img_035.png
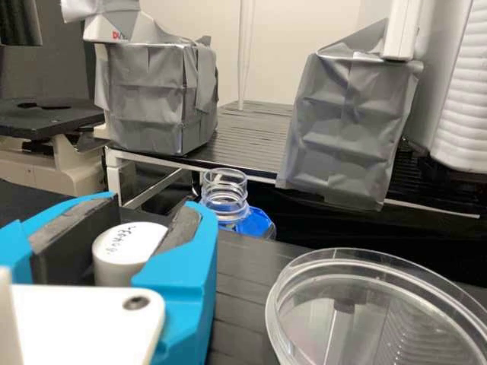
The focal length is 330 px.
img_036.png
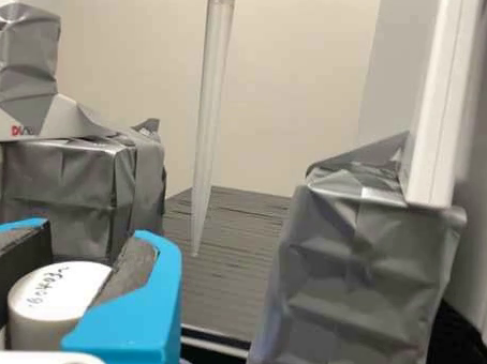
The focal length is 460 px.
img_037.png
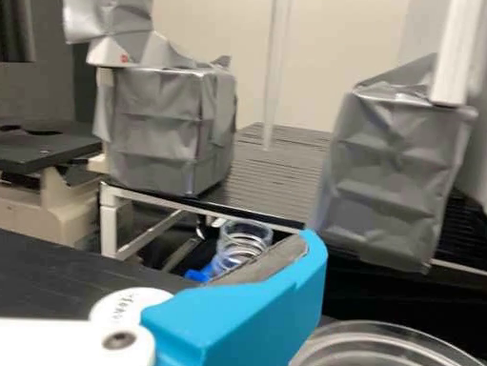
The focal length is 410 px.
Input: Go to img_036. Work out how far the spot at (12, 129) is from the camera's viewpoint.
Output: 31.2 cm
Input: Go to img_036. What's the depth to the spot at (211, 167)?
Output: 27.0 cm
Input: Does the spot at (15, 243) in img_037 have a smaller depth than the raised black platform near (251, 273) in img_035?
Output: no
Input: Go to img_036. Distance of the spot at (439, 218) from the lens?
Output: 23.8 cm
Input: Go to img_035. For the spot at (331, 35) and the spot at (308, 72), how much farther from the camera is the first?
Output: 46.9 cm
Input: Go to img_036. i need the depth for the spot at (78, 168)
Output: 31.0 cm
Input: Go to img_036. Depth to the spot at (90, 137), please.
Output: 35.8 cm
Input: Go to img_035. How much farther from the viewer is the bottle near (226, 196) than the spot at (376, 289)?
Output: 8.7 cm
